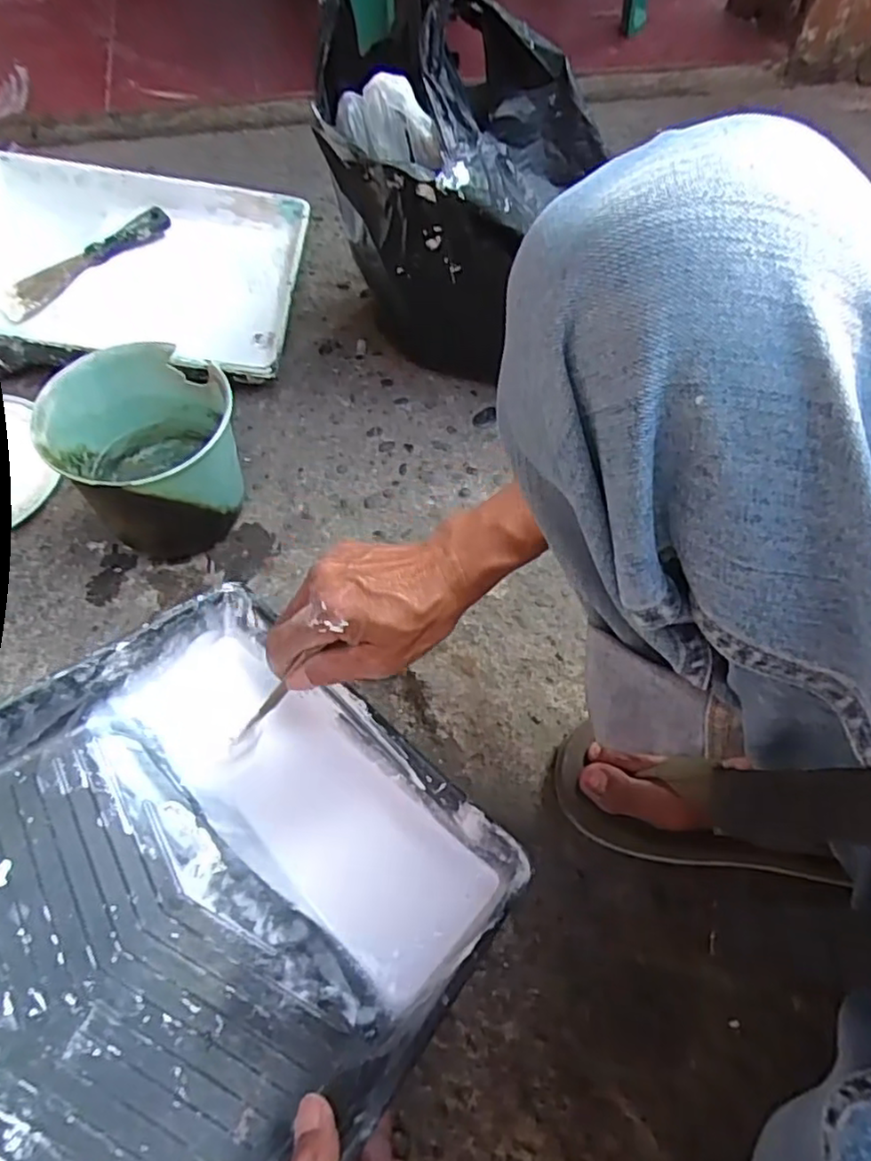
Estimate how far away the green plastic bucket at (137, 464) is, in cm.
53.3
